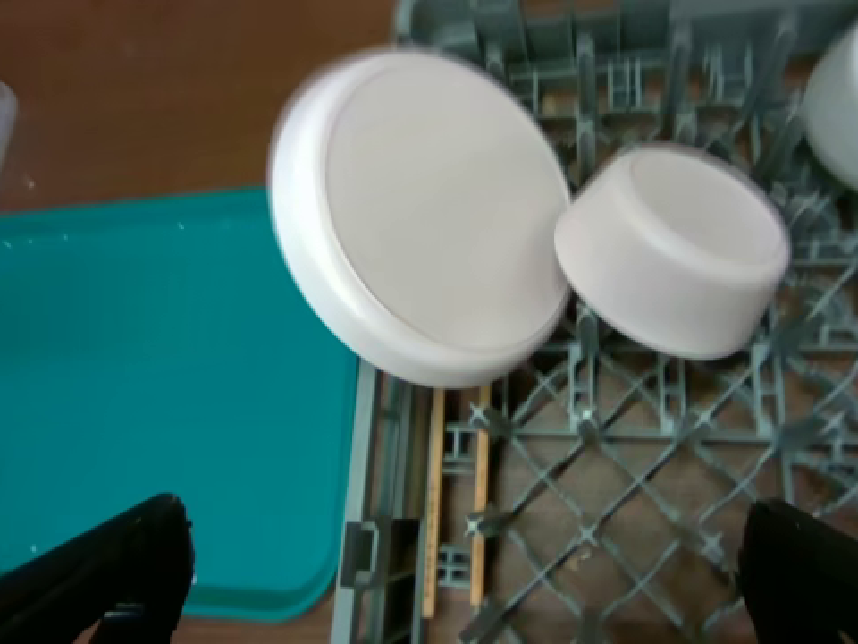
How far is it from the fingertips to the teal tray near <131, 372>? Round it. 44 centimeters.
